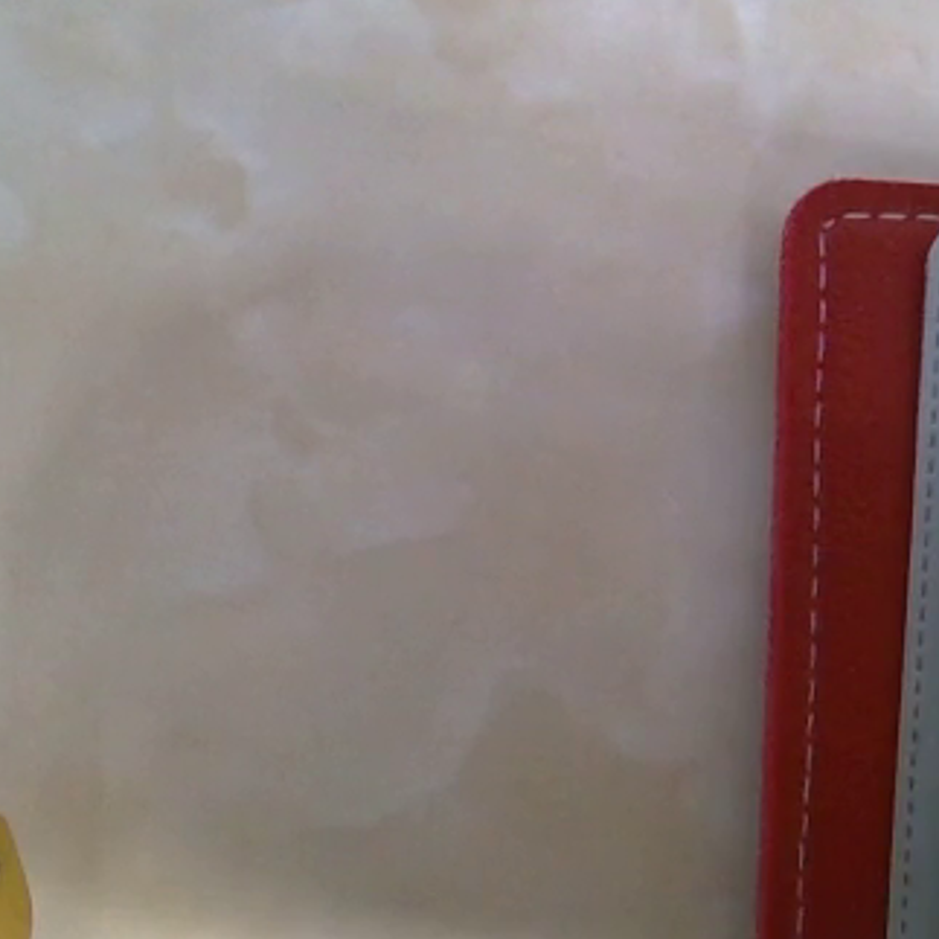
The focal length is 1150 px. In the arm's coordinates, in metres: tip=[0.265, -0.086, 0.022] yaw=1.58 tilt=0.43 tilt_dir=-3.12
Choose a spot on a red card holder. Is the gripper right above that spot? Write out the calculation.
Red card holder: pixel (853, 254)
Where the gripper would land: (589, 824)
Gap right in the picture ≈ 0.022 m
Gap up in the picture ≈ 0.052 m
Picture right, in the arm's axes = (cos(yaw), sin(yaw)) = (cos(1.58), sin(1.58)) = (-0.009, 1.000)
Picture up, in the arm's axes = (-sin(yaw), cos(yaw)) = (-1.000, -0.009)
Move = gap right × picture right + gap up × picture up = 0.022 × (-0.009, 1.000) + 0.052 × (-1.000, -0.009) = (-0.052, 0.022) m
Target = tip + move = (0.265, -0.086) + (-0.052, 0.022) = (0.213, -0.064) m
Distance to move = √((-0.052)² + 0.022²) = 0.056 m
Lined up (within 0.02 m)? 0.056 ≥ 0.02, so no
